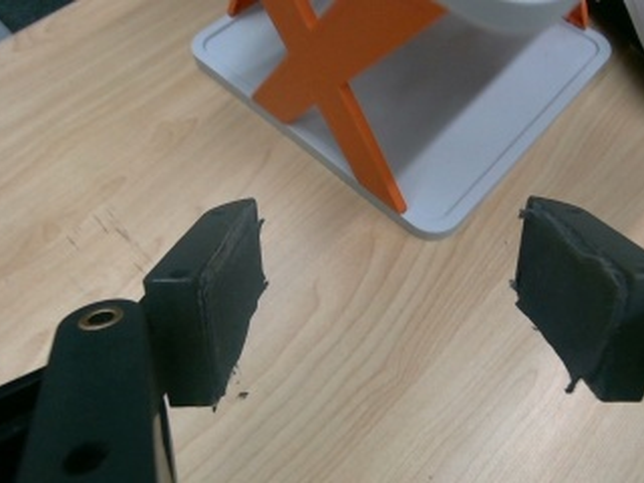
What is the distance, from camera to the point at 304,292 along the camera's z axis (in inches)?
10.83

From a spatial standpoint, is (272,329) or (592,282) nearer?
(592,282)

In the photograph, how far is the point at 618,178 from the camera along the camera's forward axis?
29.5 cm

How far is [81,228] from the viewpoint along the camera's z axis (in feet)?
1.00

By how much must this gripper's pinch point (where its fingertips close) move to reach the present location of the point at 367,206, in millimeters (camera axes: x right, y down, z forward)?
(17, -20, 192)

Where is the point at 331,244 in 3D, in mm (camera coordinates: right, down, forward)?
(7, 2, 288)

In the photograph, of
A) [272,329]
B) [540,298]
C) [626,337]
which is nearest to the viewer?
[626,337]

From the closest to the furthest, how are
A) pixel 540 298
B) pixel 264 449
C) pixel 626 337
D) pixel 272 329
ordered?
pixel 626 337
pixel 540 298
pixel 264 449
pixel 272 329

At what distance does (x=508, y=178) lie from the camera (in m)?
0.30

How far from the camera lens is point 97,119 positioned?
0.34 meters

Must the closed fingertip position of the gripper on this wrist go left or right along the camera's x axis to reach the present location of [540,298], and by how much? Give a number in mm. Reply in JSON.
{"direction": "right", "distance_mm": 35}

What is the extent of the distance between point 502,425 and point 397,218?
13.8cm

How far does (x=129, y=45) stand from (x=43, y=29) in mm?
79

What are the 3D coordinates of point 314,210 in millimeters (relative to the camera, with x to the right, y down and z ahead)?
(-4, -21, 300)

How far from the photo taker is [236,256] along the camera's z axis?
0.09 meters

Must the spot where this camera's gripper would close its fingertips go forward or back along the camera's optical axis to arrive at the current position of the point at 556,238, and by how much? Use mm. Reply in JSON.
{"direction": "back", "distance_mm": 19}

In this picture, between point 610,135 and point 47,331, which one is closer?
point 47,331

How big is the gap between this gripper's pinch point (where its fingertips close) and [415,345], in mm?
169

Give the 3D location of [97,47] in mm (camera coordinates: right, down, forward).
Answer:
(-184, -160, 377)

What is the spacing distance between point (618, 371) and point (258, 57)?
34.2 cm

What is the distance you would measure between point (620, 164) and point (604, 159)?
12 mm

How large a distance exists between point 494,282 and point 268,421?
0.521ft

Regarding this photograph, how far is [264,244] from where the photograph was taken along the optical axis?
29.1 centimetres

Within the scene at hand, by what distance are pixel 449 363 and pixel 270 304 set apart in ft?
0.37

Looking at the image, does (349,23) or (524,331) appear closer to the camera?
(349,23)

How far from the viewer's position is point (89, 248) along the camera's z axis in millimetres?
298

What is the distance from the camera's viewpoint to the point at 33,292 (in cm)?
28.7
